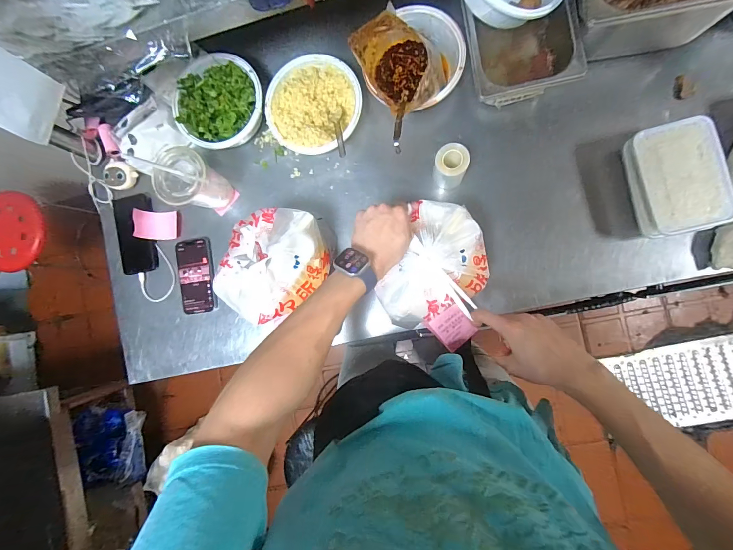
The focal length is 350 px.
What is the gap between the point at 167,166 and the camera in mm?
594

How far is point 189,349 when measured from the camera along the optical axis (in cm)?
70.3

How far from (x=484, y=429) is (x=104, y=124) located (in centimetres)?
88.7

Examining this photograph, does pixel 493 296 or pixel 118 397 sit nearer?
pixel 493 296

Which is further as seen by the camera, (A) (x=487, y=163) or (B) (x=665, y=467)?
(A) (x=487, y=163)

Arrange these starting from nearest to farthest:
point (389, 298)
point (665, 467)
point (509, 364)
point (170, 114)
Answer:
point (665, 467), point (509, 364), point (389, 298), point (170, 114)

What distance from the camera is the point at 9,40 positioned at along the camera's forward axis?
44.0 cm

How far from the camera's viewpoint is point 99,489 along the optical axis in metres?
1.237

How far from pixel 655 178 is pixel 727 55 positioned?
255mm

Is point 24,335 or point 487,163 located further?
point 24,335

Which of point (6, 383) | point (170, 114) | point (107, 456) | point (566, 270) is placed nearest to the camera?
point (566, 270)

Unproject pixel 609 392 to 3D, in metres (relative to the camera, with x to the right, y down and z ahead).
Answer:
(0.262, 0.126, 0.370)

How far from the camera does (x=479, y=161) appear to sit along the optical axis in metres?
0.626

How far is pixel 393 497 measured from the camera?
307 mm

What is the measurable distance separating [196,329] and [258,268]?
264 mm

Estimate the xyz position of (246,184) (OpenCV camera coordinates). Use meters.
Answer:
(-0.241, -0.181, 0.696)

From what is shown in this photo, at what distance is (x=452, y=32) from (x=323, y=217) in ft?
1.255

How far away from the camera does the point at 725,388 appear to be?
1.285 m

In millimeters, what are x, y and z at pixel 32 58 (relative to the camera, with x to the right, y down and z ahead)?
(-443, -287, 464)

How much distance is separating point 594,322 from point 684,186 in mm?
935

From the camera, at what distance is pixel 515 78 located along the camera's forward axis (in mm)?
614

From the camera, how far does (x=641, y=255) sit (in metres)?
0.581

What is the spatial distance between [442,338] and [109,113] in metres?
0.797
